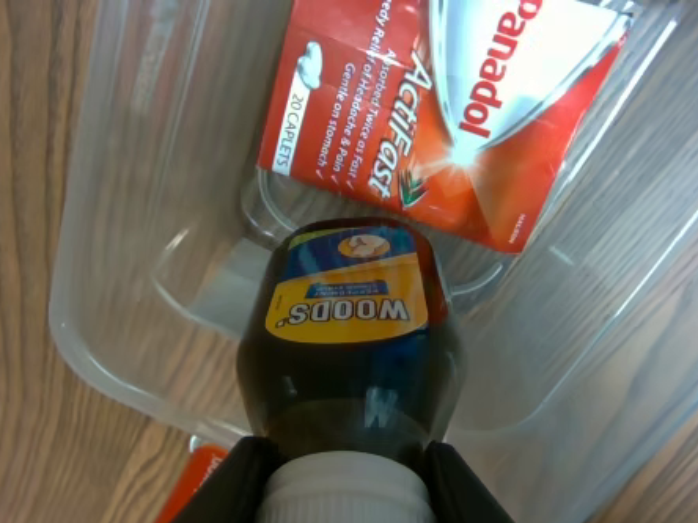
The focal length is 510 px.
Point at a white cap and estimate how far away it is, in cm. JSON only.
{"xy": [346, 512], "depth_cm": 7.1}
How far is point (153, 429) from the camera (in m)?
0.260
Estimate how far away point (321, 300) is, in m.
0.109
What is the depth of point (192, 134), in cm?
19.2
